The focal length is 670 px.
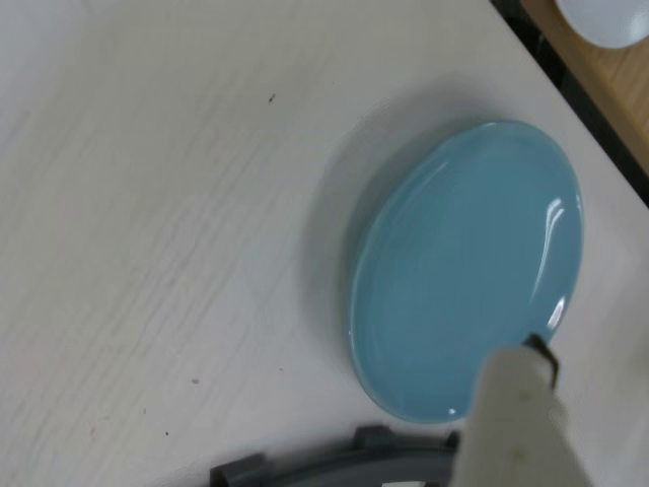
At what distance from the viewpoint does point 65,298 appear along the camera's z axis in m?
0.227

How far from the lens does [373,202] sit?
29.9cm

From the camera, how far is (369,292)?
0.293 metres

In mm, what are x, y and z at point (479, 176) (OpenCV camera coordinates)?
(62, -30, 314)

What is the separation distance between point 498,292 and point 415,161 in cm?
9.2

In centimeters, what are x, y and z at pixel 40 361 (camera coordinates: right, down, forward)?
(-10.8, 4.3, 22.7)

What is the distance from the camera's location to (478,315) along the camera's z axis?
13.60 inches

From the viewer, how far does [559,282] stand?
1.236ft

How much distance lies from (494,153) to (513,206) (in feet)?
0.115

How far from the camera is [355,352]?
29.8 cm

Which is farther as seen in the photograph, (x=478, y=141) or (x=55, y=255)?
(x=478, y=141)

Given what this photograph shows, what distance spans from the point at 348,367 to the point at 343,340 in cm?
1.6

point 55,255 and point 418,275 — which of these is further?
point 418,275

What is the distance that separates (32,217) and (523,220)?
236 millimetres

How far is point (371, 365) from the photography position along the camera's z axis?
0.999 feet

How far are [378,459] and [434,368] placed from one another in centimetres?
5.3

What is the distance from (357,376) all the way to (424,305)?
4.7cm

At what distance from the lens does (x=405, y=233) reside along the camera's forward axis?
0.297 metres

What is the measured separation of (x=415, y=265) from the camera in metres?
0.307

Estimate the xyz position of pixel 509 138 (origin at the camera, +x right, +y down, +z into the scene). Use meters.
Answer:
(0.078, -0.049, 0.317)
